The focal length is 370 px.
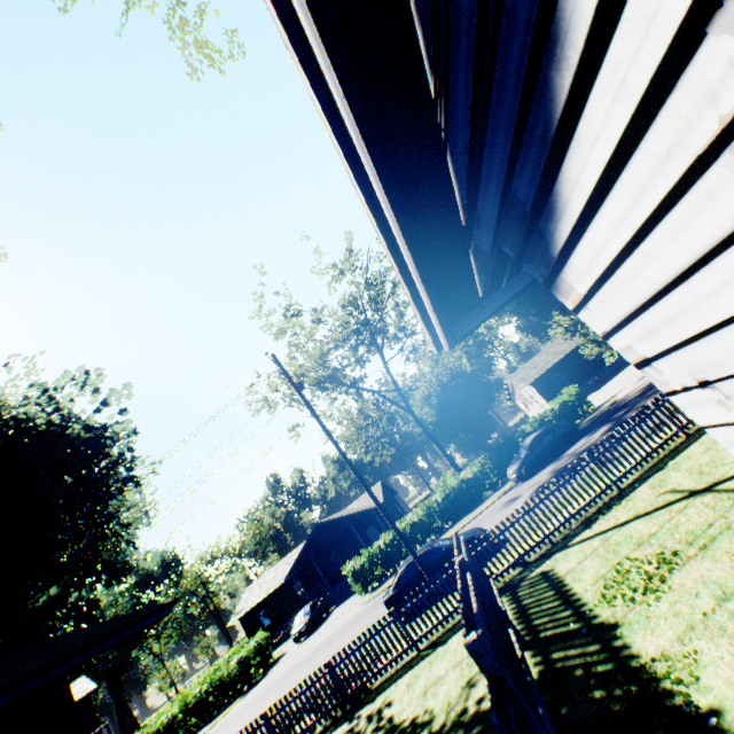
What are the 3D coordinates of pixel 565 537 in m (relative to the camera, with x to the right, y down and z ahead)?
(5.65, 4.84, 10.43)

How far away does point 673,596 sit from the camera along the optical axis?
18.5 ft

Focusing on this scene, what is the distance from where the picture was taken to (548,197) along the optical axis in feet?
5.99

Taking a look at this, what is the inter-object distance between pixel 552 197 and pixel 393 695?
39.1 feet

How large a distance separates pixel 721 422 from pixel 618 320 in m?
0.71

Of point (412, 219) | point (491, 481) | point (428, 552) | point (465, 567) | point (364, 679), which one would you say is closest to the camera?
point (412, 219)

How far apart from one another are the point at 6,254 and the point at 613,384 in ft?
122

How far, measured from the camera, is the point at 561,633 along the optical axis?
679 cm

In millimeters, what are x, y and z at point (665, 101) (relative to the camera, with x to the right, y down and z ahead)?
(920, -817, 1130)

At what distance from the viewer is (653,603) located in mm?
5824

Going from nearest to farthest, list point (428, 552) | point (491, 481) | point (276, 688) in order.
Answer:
point (428, 552) < point (276, 688) < point (491, 481)

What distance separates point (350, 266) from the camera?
2852 centimetres

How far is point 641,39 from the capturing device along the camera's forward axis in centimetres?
108

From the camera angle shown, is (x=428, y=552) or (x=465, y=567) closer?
(x=465, y=567)

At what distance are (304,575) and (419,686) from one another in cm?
3560

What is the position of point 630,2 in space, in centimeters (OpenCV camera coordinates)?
(75, -103, 104)

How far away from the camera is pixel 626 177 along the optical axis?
141cm

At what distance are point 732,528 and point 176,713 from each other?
3557 centimetres

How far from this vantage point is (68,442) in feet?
49.3

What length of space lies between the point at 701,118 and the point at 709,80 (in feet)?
0.33

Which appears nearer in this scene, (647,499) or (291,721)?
(647,499)

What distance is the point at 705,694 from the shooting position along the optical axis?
407cm

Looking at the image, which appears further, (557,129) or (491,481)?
(491,481)
